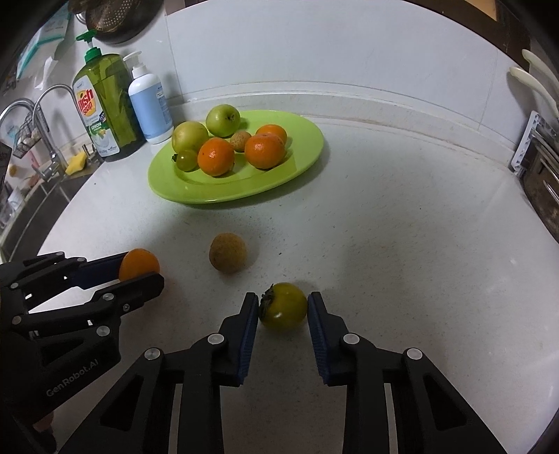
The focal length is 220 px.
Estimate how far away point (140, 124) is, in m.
0.281
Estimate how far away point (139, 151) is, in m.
0.314
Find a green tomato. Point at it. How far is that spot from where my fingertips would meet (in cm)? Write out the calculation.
Where the fingertips would meet: at (284, 299), depth ~ 12.9 cm
Green tomato: at (284, 306), depth ~ 11.1 cm
Ahead = object depth - fingertip depth = 11.1 - 12.9 = -1.8 cm
Right of the fingertips ~ 0.0 cm
Down from the fingertips ~ -0.1 cm
Straight-line distance = sqrt(ahead**2 + right**2 + down**2) = sqrt((-1.8)**2 + 0.0**2 + (-0.1)**2) = 1.8 cm
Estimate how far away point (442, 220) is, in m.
0.175
